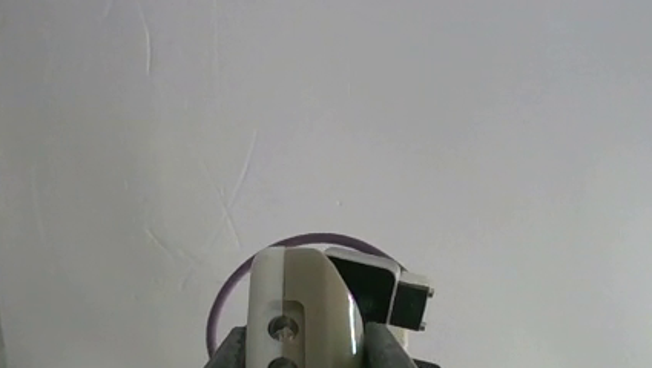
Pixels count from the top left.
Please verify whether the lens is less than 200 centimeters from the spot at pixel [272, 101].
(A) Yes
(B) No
A
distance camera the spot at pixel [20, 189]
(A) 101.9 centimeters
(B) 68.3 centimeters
B
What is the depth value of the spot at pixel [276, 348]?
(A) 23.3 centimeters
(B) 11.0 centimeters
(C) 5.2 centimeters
B
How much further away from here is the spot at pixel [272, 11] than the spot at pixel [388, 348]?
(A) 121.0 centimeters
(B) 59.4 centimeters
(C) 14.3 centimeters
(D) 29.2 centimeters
B
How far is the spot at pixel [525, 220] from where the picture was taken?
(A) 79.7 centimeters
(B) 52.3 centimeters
A
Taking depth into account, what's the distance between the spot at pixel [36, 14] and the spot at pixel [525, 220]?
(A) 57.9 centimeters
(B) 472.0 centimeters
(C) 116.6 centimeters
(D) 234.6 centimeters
A
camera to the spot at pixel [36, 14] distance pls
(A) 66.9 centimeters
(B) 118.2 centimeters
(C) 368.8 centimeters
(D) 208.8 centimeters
A
